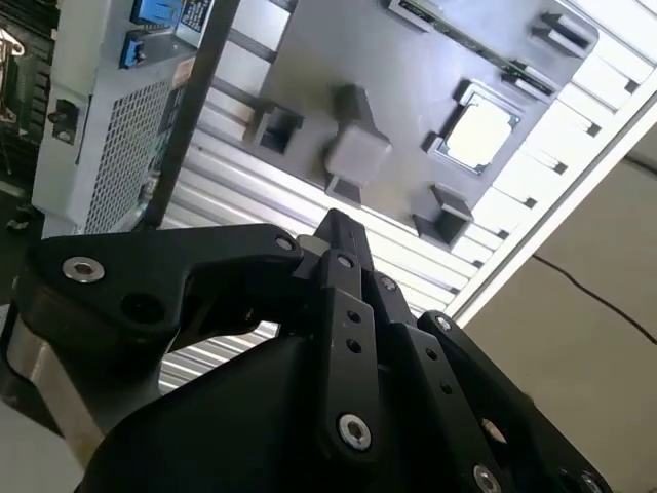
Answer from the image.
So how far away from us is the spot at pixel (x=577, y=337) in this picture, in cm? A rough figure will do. approximately 157 cm
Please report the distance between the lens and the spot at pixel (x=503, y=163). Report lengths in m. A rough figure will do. approximately 0.36 m
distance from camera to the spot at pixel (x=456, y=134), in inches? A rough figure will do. approximately 13 in
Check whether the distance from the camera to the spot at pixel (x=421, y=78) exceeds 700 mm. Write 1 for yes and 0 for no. 0
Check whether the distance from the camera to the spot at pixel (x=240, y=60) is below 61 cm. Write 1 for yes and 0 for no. 1
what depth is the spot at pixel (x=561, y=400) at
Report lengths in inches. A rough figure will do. approximately 70 in
